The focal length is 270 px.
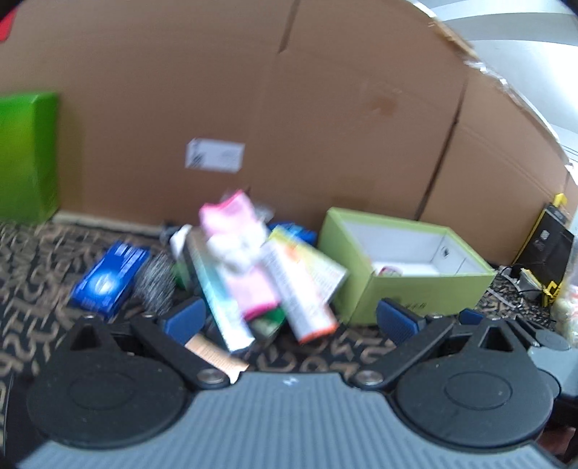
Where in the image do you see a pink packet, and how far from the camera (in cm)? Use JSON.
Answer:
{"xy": [235, 231], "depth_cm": 37.8}

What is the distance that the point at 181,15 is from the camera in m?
0.272

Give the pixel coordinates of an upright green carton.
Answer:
[25, 155]

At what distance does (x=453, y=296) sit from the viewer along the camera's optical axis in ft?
1.201

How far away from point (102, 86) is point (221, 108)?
0.692 feet

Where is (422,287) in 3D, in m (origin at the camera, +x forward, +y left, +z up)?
(0.336, -0.184, -0.075)

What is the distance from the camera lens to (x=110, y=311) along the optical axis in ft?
0.773

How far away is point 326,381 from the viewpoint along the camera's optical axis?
6.3 cm

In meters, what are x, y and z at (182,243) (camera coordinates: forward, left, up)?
(0.334, 0.140, -0.012)

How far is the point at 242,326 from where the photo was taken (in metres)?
0.251

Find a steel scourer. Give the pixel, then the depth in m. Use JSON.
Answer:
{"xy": [155, 281], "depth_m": 0.268}

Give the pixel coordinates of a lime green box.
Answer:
[408,299]

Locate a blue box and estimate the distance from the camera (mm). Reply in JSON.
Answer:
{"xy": [108, 278], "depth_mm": 266}

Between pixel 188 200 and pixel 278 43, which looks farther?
pixel 188 200

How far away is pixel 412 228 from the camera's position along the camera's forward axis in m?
0.478

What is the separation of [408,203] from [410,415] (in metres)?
0.507

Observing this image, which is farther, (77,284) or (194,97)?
(194,97)

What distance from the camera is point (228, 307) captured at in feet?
0.850

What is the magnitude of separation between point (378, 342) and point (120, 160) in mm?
480

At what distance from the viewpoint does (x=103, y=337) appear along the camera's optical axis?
67 mm

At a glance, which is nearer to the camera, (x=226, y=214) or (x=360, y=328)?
(x=360, y=328)

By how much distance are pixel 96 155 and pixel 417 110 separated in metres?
0.561
